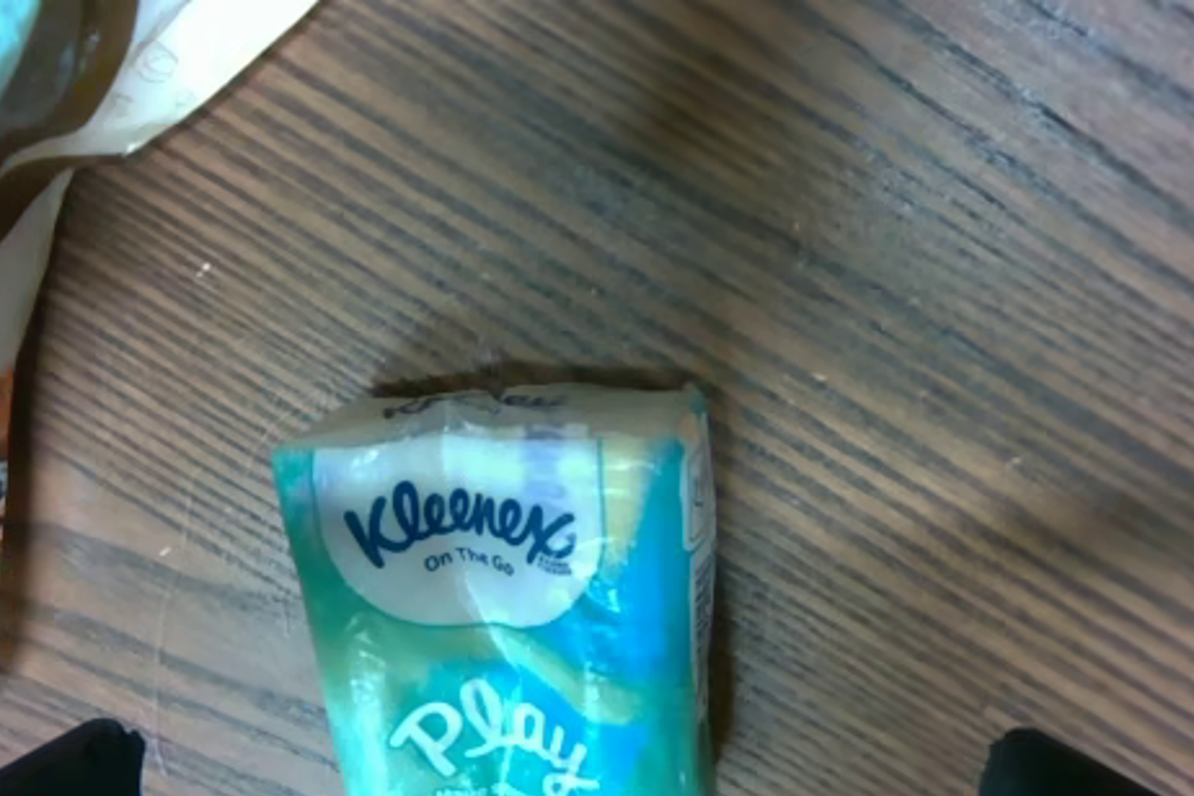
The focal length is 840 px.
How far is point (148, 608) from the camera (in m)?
0.15
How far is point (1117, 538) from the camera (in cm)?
11.1
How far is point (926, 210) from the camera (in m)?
0.10
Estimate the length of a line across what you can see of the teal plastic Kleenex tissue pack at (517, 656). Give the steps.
True span ≈ 5.0 cm
Edges: (319, 656), (704, 656)
Apparent span = 704 − 319 = 385 px
